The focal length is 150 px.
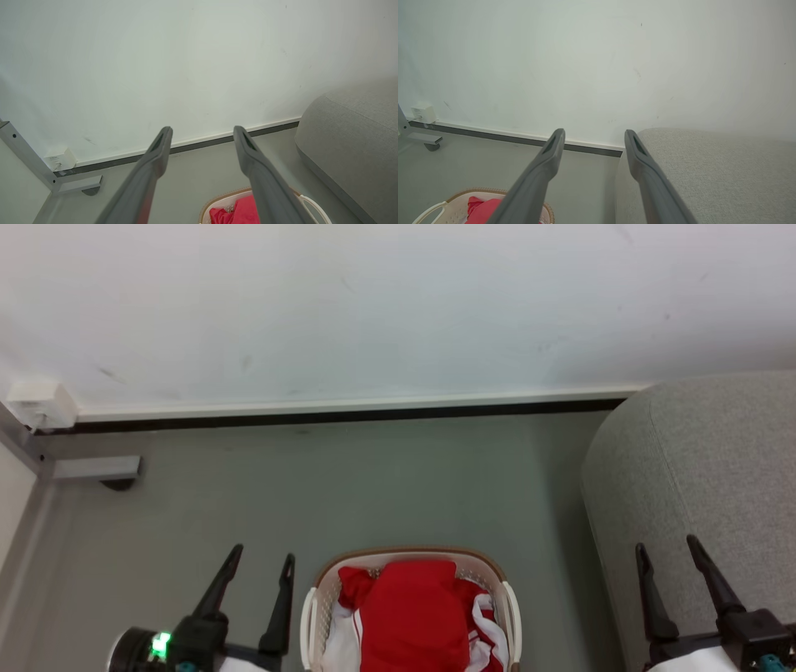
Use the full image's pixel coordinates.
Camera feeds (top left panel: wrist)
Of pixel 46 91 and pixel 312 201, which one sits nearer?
pixel 312 201

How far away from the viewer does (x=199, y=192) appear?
0.608 m

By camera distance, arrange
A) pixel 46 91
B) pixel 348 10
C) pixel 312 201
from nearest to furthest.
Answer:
pixel 312 201 < pixel 46 91 < pixel 348 10

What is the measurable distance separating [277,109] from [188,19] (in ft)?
2.008

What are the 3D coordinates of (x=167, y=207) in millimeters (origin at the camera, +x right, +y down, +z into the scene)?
(-122, 337, 569)

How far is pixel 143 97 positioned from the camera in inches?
24.78

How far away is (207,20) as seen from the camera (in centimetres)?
53.7

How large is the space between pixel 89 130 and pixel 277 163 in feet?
2.791

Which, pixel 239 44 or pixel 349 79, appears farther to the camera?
pixel 349 79

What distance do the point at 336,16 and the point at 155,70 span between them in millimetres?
799

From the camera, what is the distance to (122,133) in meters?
0.691

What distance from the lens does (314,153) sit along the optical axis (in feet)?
1.784

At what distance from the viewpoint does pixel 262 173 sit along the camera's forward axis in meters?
0.070

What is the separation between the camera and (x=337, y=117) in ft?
1.480

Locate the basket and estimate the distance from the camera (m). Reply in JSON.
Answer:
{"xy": [224, 197], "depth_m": 0.437}

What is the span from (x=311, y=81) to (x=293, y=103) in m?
0.130

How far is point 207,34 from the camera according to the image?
56.0 centimetres

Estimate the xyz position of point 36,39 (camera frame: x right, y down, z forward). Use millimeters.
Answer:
(-531, -259, 459)
